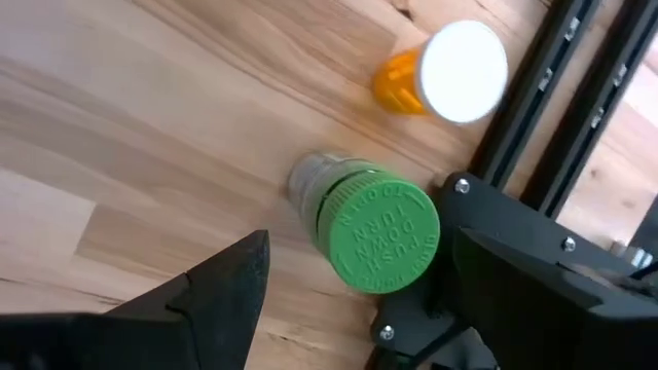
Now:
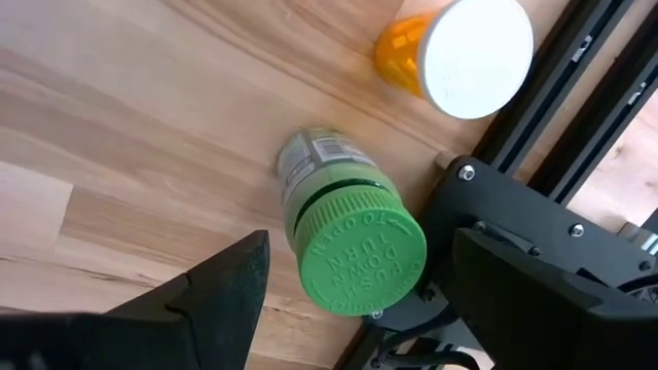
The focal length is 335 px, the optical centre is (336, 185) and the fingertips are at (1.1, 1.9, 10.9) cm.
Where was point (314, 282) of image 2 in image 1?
[340, 255]
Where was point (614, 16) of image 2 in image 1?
[566, 54]
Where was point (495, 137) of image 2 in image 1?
[481, 161]
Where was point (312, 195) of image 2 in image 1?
[331, 186]
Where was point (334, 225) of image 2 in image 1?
[359, 196]
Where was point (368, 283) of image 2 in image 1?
[389, 257]
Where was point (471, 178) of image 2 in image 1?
[467, 191]
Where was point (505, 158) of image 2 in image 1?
[493, 177]
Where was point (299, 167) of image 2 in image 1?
[315, 171]
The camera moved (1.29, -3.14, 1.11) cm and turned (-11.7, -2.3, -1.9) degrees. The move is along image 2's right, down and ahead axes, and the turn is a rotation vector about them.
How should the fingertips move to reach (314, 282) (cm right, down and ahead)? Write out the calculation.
In image 1: (340, 255)
Lens distortion: small
Without the rotation = (340, 255) rotated by (11.7, 2.3, 1.9) degrees = (352, 186)
Shift in y = 186 - 282 = -96 px
Pixels from centre = 186 - 185 = 1 px
Depth = (focal length * move down - pixels from centre * move ahead) / shift = (335 * (-3.14) - 1 * 1.11) / (-96) = (-1051.9 - 1.11) / (-96) = -1053.01 / (-96) = 11.0 cm
Right of the camera = (x - centre x) * depth / focal length = (314 - 336) * 11.0 / 335 = -0.7 cm
Down from the camera = (y - centre y) * depth / focal length = (282 - 185) * 11.0 / 335 = 3.2 cm
Offset = (right, down, depth) - fingertips = (-0.7, 3.2, 11.0) - (1.1, 1.9, 10.9) = (-1.8, 1.3, 0.1) cm
If I closed now, would that point be between the fingertips? maybe
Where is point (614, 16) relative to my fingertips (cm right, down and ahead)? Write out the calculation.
In image 1: (566, 54)
Lens distortion: small
Without the rotation = (566, 54) rotated by (11.7, 2.3, 1.9) degrees = (620, -29)
Shift in y = -29 - 16 = -45 px
Pixels from centre = -29 - 185 = -214 px
Depth = (focal length * move down - pixels from centre * move ahead) / shift = (335 * (-3.14) - (-214) * 1.11) / (-45) = (-1051.9 - (-237.54)) / (-45) = -814.36 / (-45) = 18.1 cm
Right of the camera: about 15.2 cm
Down from the camera: about -9.3 cm
Offset = (right, down, depth) - fingertips = (15.2, -9.3, 18.1) - (1.1, 1.9, 10.9) = (14.1, -11.2, 7.2) cm
If I closed now, would that point be between the fingertips? no
